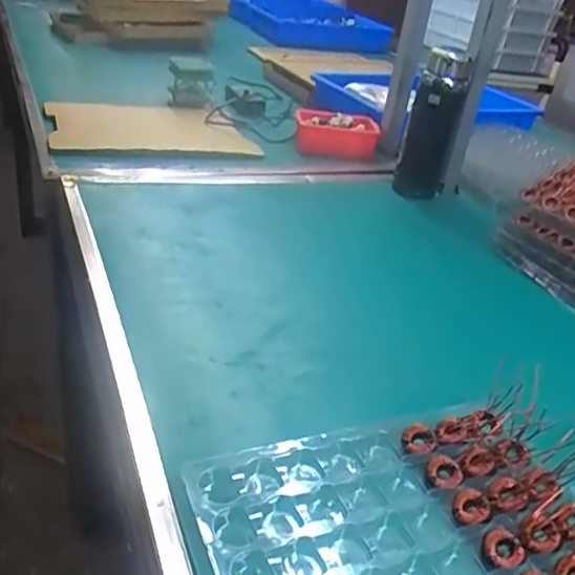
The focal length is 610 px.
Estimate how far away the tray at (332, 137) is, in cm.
120.3
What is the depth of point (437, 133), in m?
0.936
